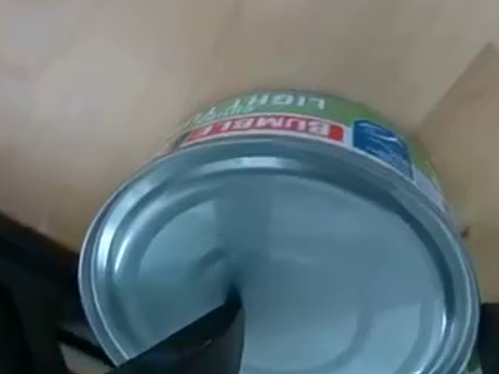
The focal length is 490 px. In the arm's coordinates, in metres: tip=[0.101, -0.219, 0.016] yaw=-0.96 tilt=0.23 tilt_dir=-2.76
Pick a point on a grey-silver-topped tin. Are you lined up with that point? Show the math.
Grey-silver-topped tin: pixel (283, 301)
Spot straight below the gripper: (345, 322)
Gap right in the picture ≈ -0.014 m
Gap up in the picture ≈ 0.008 m
Picture right, in the arm's axes = (cos(yaw), sin(yaw)) = (cos(-0.96), sin(-0.96)) = (0.574, -0.819)
Picture up, in the arm's axes = (-sin(yaw), cos(yaw)) = (0.819, 0.574)
Move = gap right × picture right + gap up × picture up = -0.014 × (0.574, -0.819) + 0.008 × (0.819, 0.574) = (-0.001, 0.016) m
Target = tip + move = (0.101, -0.219) + (-0.001, 0.016) = (0.100, -0.203) m
Distance to move = √((-0.001)² + 0.016²) = 0.016 m
Lined up (within 0.02 m)? 0.016 < 0.02, so yes
